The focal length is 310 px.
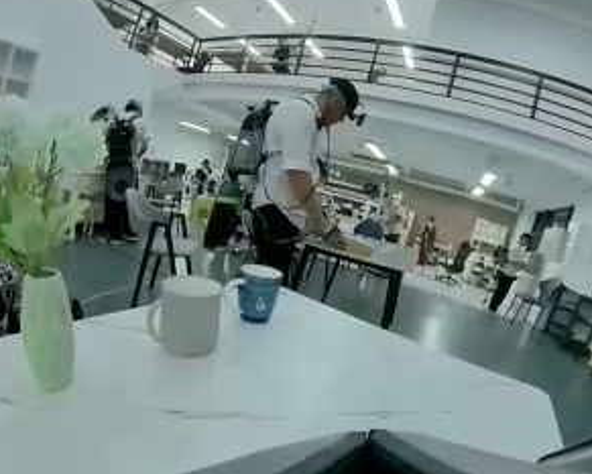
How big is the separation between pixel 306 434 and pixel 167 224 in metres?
1.96

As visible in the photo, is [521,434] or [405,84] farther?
[405,84]

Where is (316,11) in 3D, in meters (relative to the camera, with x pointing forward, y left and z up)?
(4.631, -0.183, 3.747)

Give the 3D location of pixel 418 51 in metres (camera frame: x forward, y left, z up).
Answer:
(4.015, -1.654, 2.791)

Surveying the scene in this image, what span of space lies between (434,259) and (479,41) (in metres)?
3.39

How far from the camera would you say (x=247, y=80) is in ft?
16.09

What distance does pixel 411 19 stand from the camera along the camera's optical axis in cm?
403.6

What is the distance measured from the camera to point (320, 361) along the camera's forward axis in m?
0.46

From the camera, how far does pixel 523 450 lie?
267mm

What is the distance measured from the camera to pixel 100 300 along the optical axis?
6.771ft

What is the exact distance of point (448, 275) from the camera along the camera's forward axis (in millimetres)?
4328

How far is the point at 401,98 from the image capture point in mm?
4004

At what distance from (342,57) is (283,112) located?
3.85m

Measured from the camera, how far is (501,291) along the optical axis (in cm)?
369.4

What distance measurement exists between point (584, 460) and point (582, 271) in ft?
15.23

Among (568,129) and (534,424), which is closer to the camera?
(534,424)

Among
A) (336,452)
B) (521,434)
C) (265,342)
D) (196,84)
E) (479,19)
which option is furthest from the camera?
(196,84)

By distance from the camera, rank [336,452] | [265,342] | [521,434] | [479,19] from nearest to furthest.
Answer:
[336,452], [521,434], [265,342], [479,19]

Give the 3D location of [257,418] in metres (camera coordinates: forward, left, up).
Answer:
(0.310, 0.050, -0.200)

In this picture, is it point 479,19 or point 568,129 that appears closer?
point 568,129

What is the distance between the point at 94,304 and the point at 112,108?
267.3 centimetres

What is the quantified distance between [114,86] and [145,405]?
442.7 cm

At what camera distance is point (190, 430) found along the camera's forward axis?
0.906 ft
